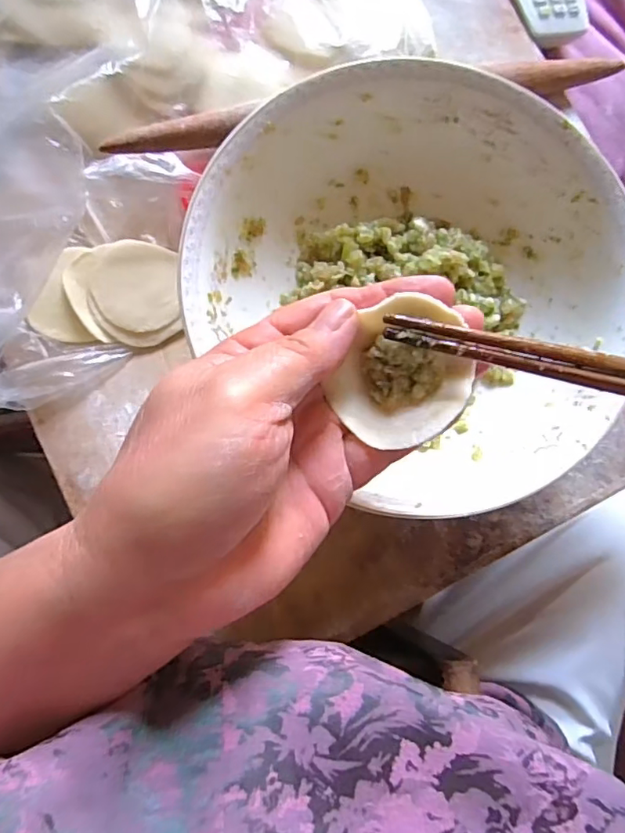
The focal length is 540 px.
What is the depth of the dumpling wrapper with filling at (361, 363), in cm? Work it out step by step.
Endpoints: (399, 292), (399, 451)
Actual size ≈ 5.7 cm
Apparent size = 451 − 292 = 159 px
Distance = focal length × actual size ÷ apparent size = 540 × 5.7 ÷ 159 = 19.4 cm
